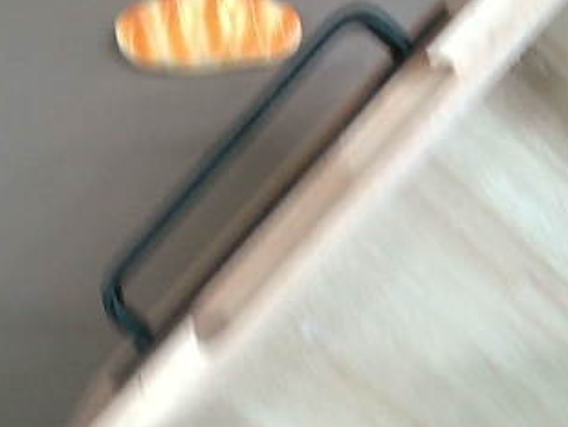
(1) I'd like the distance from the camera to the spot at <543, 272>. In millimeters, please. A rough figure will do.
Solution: 373
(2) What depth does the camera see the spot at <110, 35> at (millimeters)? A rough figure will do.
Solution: 529
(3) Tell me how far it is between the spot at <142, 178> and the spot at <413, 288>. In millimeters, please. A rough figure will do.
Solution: 255
